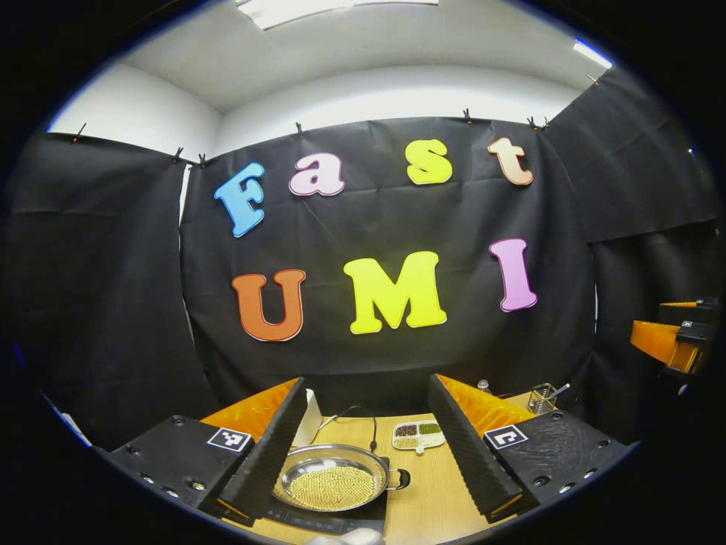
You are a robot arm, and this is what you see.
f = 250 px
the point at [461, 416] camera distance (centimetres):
8.4
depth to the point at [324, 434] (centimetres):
60.9
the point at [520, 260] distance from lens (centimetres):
77.0
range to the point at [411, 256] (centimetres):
81.4
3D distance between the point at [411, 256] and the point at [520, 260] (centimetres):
42.7
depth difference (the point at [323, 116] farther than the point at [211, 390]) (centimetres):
16.0
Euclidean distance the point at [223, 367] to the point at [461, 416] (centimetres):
101.5
